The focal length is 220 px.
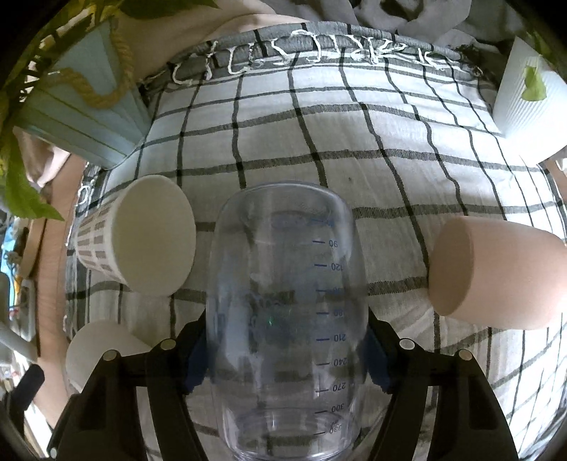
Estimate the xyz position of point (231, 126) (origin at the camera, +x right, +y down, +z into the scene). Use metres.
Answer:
(-0.052, -0.111, 0.181)

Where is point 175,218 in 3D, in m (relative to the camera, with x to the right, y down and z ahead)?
(-0.075, -0.017, 0.134)

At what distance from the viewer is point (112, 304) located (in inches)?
5.49

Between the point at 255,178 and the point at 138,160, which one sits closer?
the point at 255,178

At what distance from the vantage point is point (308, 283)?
8.1cm

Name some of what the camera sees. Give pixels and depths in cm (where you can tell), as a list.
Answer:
- checked cloth [390, 149]: 15.5 cm
- clear measuring cup [287, 319]
- pink cup [496, 273]

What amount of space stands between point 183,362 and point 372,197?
0.486 ft

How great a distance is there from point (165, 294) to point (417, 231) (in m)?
0.17

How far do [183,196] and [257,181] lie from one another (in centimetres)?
5.6

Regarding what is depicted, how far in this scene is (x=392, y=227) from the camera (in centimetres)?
13.6

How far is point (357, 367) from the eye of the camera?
78 millimetres

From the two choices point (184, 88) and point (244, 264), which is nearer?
point (244, 264)

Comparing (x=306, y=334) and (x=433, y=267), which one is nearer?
(x=306, y=334)

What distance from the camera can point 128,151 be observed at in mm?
191

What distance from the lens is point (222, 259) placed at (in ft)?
0.29

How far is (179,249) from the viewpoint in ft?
0.45

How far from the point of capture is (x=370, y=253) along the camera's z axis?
5.25 inches

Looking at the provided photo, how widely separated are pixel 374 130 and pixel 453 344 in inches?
7.19
